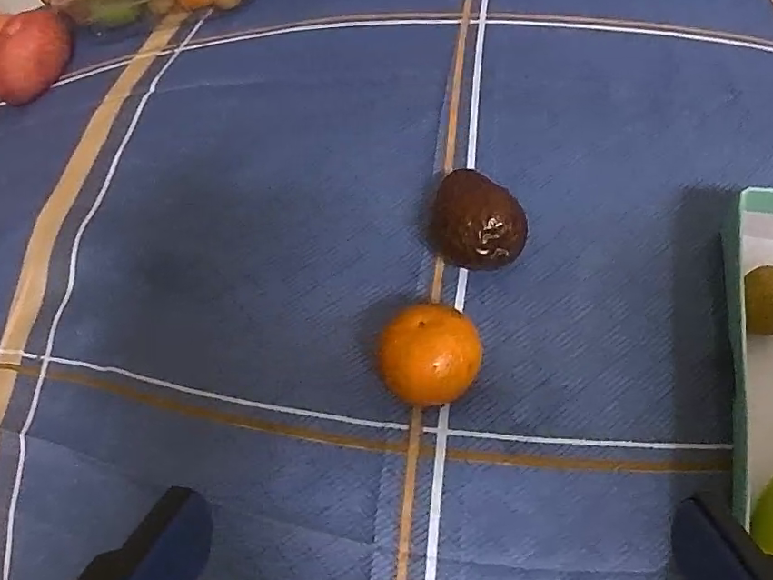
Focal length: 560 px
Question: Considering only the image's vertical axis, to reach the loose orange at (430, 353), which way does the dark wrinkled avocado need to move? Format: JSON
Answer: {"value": "down"}

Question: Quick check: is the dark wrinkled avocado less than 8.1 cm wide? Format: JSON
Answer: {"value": true}

